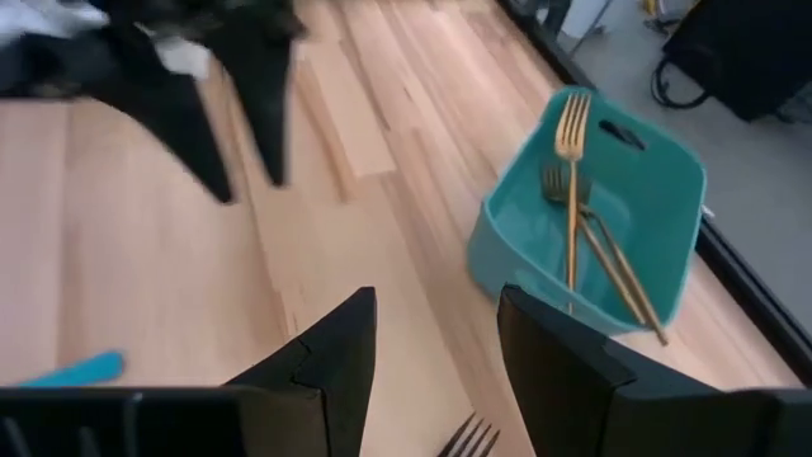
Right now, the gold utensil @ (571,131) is 12.8 inches from the gripper tips.
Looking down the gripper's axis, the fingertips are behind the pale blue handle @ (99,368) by 4.5 inches.
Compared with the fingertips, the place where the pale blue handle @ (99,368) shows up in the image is lower.
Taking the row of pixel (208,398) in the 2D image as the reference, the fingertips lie above it.
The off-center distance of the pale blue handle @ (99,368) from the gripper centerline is 8.0 inches left.
